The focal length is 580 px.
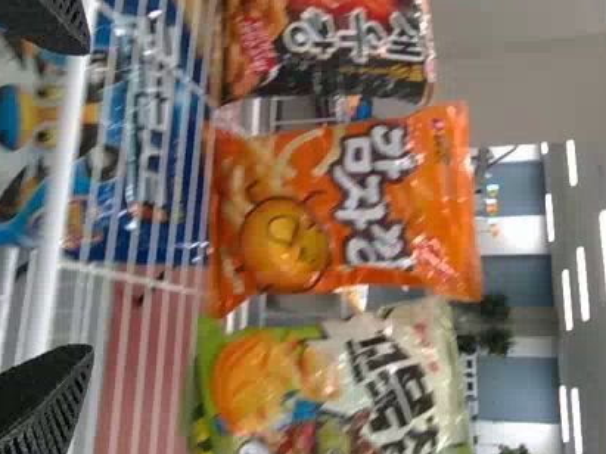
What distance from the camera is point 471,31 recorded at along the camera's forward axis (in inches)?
66.01

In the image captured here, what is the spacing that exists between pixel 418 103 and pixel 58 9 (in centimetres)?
46.1

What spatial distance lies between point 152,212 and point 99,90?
11.0 cm

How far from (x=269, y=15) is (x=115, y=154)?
6.89 inches

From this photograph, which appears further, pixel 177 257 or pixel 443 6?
pixel 443 6

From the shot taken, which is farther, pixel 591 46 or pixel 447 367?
pixel 591 46

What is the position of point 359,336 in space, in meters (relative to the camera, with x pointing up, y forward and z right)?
(-0.086, 0.462, 0.044)

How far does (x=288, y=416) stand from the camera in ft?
1.403

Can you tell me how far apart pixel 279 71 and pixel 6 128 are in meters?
0.229

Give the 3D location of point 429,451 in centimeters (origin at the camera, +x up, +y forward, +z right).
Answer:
(-16.6, 43.4, 9.4)

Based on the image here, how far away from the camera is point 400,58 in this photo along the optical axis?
52.0 cm

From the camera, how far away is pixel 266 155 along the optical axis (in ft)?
1.564

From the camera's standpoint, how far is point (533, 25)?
5.331ft

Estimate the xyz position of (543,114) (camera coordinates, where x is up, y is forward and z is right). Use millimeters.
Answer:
(379, 1903, 806)

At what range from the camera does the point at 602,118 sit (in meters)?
1.893

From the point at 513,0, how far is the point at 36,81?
1519mm

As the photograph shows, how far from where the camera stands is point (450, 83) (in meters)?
1.823

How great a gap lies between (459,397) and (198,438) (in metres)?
0.199

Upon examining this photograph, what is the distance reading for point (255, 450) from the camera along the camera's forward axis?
0.422 meters

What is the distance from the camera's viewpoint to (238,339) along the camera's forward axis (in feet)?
1.463

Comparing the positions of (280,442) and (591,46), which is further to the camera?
(591,46)
